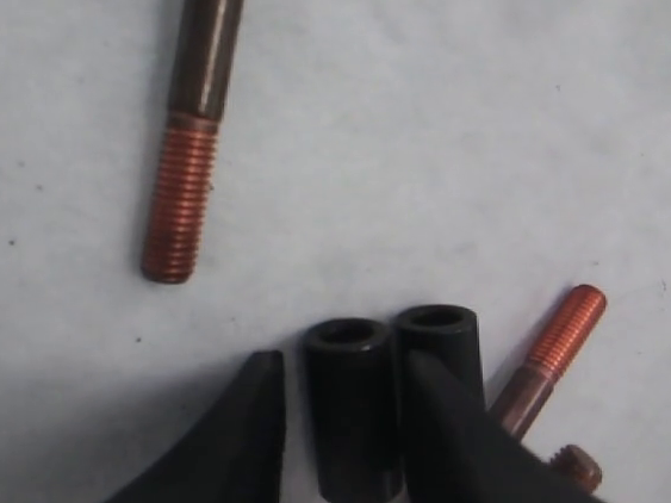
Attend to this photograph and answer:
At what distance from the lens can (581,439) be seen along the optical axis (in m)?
0.17

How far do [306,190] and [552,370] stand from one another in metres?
0.08

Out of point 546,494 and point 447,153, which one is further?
point 447,153

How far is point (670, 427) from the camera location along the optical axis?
18.6 centimetres

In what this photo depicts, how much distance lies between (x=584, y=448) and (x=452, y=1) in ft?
0.42

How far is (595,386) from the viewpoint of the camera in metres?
0.17

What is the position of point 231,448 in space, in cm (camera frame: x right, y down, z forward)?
(-1.5, 2.8, 8.4)

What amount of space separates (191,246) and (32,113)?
3.3 cm

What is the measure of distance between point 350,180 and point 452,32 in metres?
0.04

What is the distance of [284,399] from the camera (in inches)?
4.31

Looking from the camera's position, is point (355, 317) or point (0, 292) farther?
point (355, 317)

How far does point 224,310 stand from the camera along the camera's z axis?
115mm

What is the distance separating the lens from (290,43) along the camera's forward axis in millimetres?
111

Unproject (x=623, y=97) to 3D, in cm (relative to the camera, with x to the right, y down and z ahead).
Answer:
(7.6, -4.1, 15.4)

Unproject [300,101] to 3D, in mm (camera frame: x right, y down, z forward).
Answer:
(-7, -30, 114)

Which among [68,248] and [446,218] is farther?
[446,218]

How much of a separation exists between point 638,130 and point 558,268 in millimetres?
45

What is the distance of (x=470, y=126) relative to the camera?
0.13 metres

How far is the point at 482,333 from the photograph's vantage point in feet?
0.48

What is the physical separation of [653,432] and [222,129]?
16.0cm

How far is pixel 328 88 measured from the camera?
0.381ft

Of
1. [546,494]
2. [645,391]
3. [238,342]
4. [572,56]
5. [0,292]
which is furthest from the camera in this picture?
[645,391]

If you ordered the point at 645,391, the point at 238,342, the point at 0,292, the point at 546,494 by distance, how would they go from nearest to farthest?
the point at 546,494, the point at 0,292, the point at 238,342, the point at 645,391
